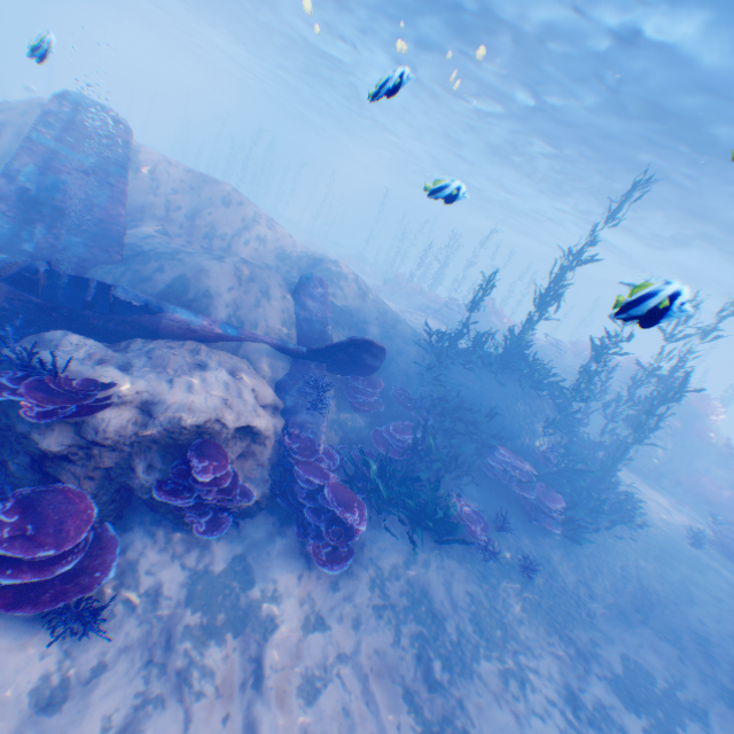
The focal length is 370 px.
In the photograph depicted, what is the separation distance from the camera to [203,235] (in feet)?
39.0

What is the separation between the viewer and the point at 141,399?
5.62 metres

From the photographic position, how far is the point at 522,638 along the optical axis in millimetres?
6973

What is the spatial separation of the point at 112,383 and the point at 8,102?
42.8 ft

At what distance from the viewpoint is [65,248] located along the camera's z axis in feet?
27.3

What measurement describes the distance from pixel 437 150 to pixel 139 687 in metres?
38.8

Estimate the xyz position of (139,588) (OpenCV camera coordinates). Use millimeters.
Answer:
(-3332, 3248, 5371)

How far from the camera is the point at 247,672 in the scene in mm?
5211

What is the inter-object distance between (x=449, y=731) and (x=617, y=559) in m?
6.25

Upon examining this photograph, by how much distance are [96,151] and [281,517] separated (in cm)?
1033

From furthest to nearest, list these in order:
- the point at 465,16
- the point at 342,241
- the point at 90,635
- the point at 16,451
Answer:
1. the point at 342,241
2. the point at 465,16
3. the point at 16,451
4. the point at 90,635

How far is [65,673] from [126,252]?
873 centimetres

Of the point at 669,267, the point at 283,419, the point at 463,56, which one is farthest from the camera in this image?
the point at 669,267

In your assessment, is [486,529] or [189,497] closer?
[189,497]

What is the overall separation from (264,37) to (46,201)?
2817 cm

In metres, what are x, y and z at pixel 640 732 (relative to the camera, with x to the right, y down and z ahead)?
(4.49, 6.00, 6.03)

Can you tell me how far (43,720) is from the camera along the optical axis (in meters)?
3.95

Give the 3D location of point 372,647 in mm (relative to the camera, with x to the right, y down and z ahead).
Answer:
(88, 4763, 6234)

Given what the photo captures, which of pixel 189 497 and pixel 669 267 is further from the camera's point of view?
pixel 669 267

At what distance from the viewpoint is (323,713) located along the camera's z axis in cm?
519

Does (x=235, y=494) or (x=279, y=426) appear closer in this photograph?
(x=235, y=494)

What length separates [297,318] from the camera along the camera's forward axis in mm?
9477

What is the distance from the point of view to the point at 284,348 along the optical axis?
8.66 meters
